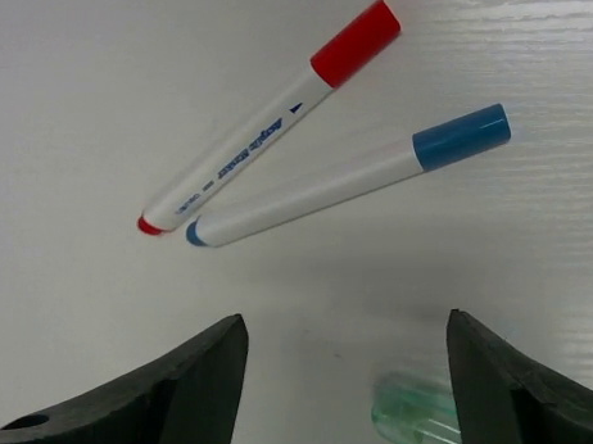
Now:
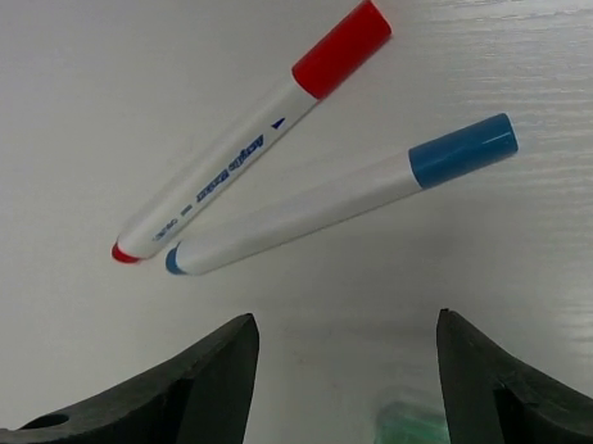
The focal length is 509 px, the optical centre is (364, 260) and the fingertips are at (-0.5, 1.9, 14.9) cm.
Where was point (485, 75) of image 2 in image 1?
[483, 69]
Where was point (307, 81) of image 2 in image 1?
[323, 70]
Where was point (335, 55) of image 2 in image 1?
[349, 48]
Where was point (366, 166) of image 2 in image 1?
[374, 149]
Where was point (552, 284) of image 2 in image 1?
[540, 263]
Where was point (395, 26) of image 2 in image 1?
[404, 24]
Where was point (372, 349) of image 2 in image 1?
[374, 322]
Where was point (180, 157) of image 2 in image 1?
[204, 137]
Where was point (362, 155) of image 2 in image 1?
[371, 139]
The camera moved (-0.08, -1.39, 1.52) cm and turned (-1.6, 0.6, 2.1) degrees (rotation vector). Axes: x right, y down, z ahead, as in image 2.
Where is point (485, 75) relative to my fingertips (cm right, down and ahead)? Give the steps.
In image 1: (483, 69)
Lens distortion: small
With the camera's turn undone = (483, 69) rotated by (1.6, -0.6, -2.1) degrees = (471, 49)
Disparity in y = 49 - 75 = -26 px
Pixels from centre = 49 - 260 = -211 px
Depth = (focal length · move down - pixels from centre · move ahead) / disparity = (509 · (-1.39) - (-211) · 1.52) / (-26) = (-707.51 - (-320.72)) / (-26) = -386.79 / (-26) = 14.9 cm
Right of the camera = (x - centre x) · depth / focal length = (485 - 364) · 14.9 / 509 = 3.5 cm
Down from the camera = (y - centre y) · depth / focal length = (75 - 260) · 14.9 / 509 = -5.4 cm
Offset = (right, down, depth) - fingertips = (3.5, -5.4, 14.9) - (-0.5, 1.9, 14.9) = (4.0, -7.3, 0.0) cm
Would closing now pinch that exact spot? no
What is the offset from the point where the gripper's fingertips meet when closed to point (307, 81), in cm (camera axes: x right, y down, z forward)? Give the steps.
In image 1: (323, 70)
Lens distortion: small
With the camera's turn undone = (323, 70) rotated by (1.6, -0.6, -2.1) degrees = (310, 55)
Disparity in y = 55 - 81 = -26 px
Pixels from centre = 55 - 260 = -205 px
Depth = (focal length · move down - pixels from centre · move ahead) / disparity = (509 · (-1.39) - (-205) · 1.52) / (-26) = (-707.51 - (-311.6)) / (-26) = -395.91 / (-26) = 15.2 cm
Right of the camera = (x - centre x) · depth / focal length = (307 - 364) · 15.2 / 509 = -1.7 cm
Down from the camera = (y - centre y) · depth / focal length = (81 - 260) · 15.2 / 509 = -5.3 cm
Offset = (right, down, depth) - fingertips = (-1.7, -5.3, 15.2) - (-0.5, 1.9, 14.9) = (-1.2, -7.2, 0.3) cm
Would closing now pinch that exact spot? no
